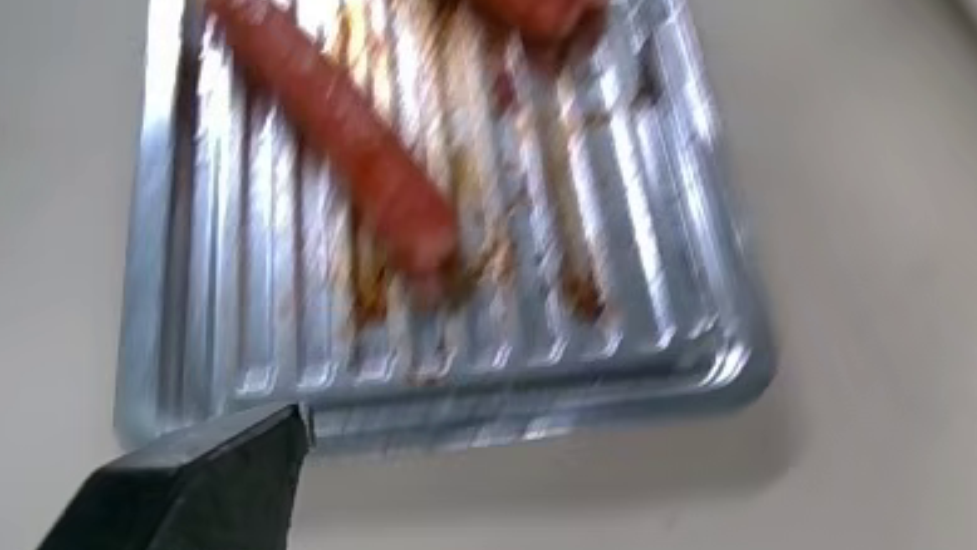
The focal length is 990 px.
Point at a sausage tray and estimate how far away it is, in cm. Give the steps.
Position in the image: (609, 302)
Edges: (140, 125), (715, 113)
Size in the image = sqrt((715 - 140)**2 + (125 - 113)**2) = 575 px
Real size ~ 14.6 cm
Depth = focal length * real size / size in the image = 990 * 14.6 / 575 = 25.1 cm
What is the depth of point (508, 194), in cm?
25.0
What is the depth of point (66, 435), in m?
0.204
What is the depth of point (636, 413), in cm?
22.4
